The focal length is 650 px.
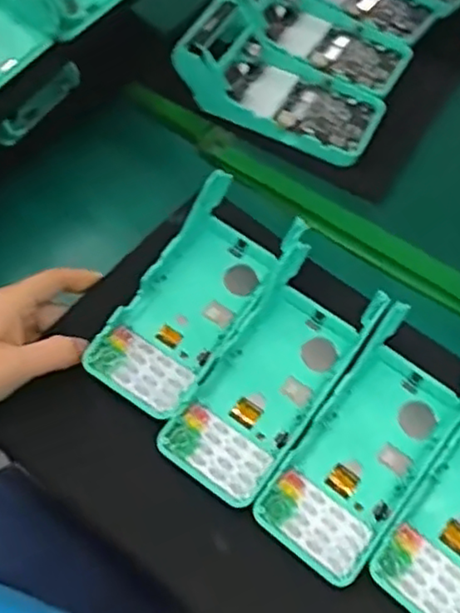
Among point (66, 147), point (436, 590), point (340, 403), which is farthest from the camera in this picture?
point (66, 147)

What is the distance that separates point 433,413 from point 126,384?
212mm

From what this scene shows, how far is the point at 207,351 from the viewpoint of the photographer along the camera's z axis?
463mm

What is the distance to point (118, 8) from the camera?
1.682 ft

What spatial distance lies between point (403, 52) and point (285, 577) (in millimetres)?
457

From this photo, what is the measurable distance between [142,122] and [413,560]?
40.3 centimetres

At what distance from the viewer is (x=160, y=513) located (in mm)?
423

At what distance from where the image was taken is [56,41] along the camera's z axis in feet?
1.58

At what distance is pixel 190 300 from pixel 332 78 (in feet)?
0.81

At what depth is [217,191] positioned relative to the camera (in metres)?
0.49

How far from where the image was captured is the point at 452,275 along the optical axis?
21.46 inches

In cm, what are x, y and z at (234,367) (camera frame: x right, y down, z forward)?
(0.4, 4.3, 46.5)

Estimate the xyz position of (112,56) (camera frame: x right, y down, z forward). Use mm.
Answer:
(-99, -211, 547)

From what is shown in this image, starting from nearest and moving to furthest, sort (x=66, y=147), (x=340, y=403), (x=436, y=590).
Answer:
1. (x=436, y=590)
2. (x=340, y=403)
3. (x=66, y=147)

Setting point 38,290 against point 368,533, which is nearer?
point 368,533

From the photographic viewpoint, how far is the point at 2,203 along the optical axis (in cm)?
54.8

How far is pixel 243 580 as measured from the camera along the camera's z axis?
0.41 m

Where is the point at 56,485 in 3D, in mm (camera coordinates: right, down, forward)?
(-113, 116, 439)

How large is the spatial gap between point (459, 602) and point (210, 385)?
0.20 meters

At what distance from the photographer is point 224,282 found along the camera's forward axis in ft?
1.63

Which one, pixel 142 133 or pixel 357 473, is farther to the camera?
pixel 142 133

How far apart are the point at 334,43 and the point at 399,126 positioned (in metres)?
0.10

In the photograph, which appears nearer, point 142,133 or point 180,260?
point 180,260
